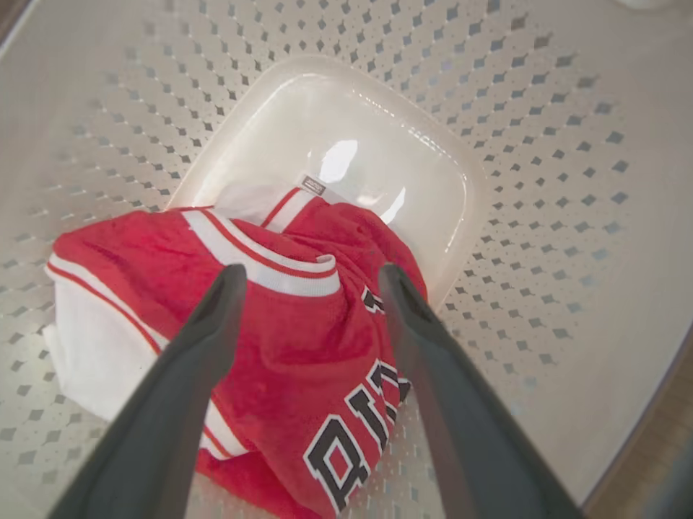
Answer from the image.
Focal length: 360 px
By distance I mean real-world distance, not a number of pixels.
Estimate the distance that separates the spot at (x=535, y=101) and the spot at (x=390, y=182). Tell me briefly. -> About 99 mm, straight-line.
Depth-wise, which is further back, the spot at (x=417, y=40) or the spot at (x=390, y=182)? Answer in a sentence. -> The spot at (x=390, y=182) is further away.
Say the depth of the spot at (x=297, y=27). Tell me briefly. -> Approximately 204 mm.
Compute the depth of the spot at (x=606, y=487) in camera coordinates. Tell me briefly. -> About 99 mm.
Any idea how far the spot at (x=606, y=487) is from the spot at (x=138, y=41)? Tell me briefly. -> Close to 238 mm.
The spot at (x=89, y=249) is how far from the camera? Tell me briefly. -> Maybe 161 mm.
